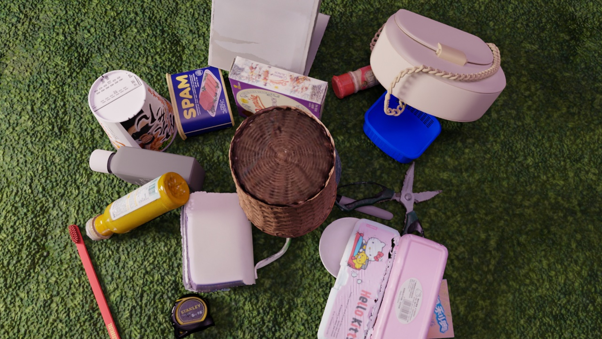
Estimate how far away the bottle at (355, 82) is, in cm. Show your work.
Edges: (333, 90), (373, 73)
True size ~ 7.8 cm
Size in the image = sqrt((373 - 333)**2 + (90 - 73)**2) = 43 px
Focal length ~ 430 px
Distance from the camera = focal length * true size / size in the image = 430 * 7.8 / 43 = 78.0 cm
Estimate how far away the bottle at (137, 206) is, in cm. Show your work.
Edges: (86, 233), (186, 182)
True size ~ 17.1 cm
Size in the image = sqrt((186 - 86)**2 + (233 - 182)**2) = 112 px
Distance from the camera = focal length * true size / size in the image = 430 * 17.1 / 112 = 65.7 cm
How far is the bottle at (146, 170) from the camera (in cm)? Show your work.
Edges: (89, 158), (204, 177)
True size ~ 18.9 cm
Size in the image = sqrt((204 - 89)**2 + (177 - 158)**2) = 117 px
Distance from the camera = focal length * true size / size in the image = 430 * 18.9 / 117 = 69.5 cm
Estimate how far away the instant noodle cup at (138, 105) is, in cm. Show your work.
Edges: (90, 109), (173, 109)
True size ~ 13.4 cm
Size in the image = 173 - 90 = 83 px
Distance from the camera = focal length * true size / size in the image = 430 * 13.4 / 83 = 69.4 cm
